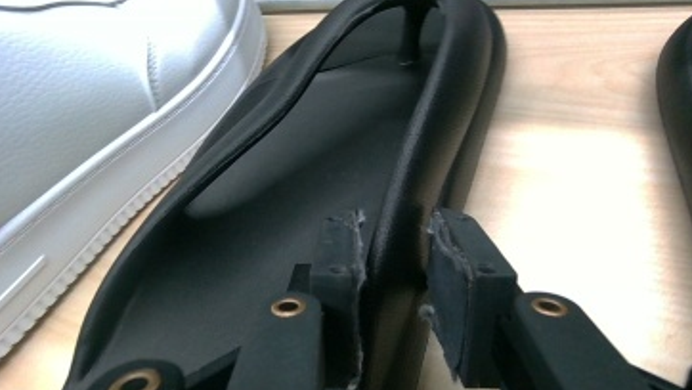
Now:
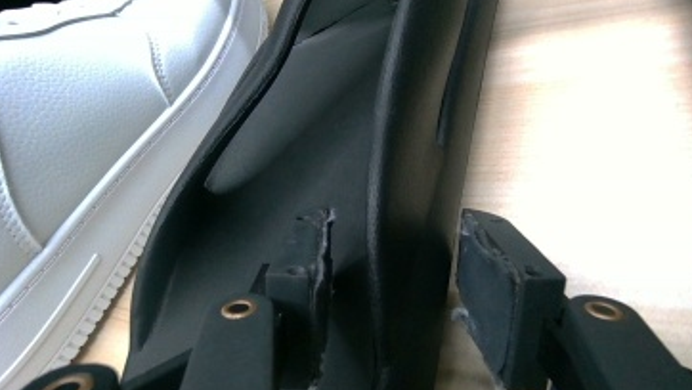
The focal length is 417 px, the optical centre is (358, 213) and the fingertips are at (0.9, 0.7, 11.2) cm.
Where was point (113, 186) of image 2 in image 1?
[78, 186]
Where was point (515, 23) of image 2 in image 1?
[510, 108]
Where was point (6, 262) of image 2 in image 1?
out of view
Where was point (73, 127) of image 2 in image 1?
[48, 116]
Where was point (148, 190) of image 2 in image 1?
[114, 195]
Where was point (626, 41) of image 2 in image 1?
[605, 150]
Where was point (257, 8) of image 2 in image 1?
[258, 27]
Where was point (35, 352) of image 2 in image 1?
out of view
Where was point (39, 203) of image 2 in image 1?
out of view
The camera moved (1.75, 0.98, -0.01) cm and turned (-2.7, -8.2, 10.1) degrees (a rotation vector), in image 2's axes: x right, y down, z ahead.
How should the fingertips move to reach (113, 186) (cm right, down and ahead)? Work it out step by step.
Match in image 1: (78, 186)
Lens distortion: small
Without the rotation = (78, 186) rotated by (2.7, 8.2, -10.1) degrees = (155, 210)
Shift in x = 155 - 113 = 42 px
Pixels from centre = 155 - 358 = -203 px
Depth = (focal length * move right - pixels from centre * move ahead) / shift = (417 * 1.75 - (-203) * (-0.01)) / 42 = (729.75 - 2.03) / 42 = 727.72 / 42 = 17.3 cm
Right of the camera = (x - centre x) * depth / focal length = (113 - 358) * 17.3 / 417 = -10.2 cm
Down from the camera = (y - centre y) * depth / focal length = (186 - 213) * 17.3 / 417 = -1.1 cm
Offset = (right, down, depth) - fingertips = (-10.2, -1.1, 17.3) - (0.9, 0.7, 11.2) = (-11.1, -1.8, 6.1) cm
Is that point where the fingertips would close? no
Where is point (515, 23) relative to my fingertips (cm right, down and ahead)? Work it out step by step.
Match in image 1: (510, 108)
Lens distortion: small
Without the rotation = (510, 108) rotated by (2.7, 8.2, -10.1) degrees = (560, 47)
Shift in x = 560 - 515 = 45 px
Pixels from centre = 560 - 358 = 202 px
Depth = (focal length * move right - pixels from centre * move ahead) / shift = (417 * 1.75 - 202 * (-0.01)) / 45 = (729.75 - (-2.02)) / 45 = 731.77 / 45 = 16.3 cm
Right of the camera = (x - centre x) * depth / focal length = (515 - 358) * 16.3 / 417 = 6.1 cm
Down from the camera = (y - centre y) * depth / focal length = (23 - 213) * 16.3 / 417 = -7.4 cm
Offset = (right, down, depth) - fingertips = (6.1, -7.4, 16.3) - (0.9, 0.7, 11.2) = (5.2, -8.1, 5.1) cm
Is that point where the fingertips would close? no
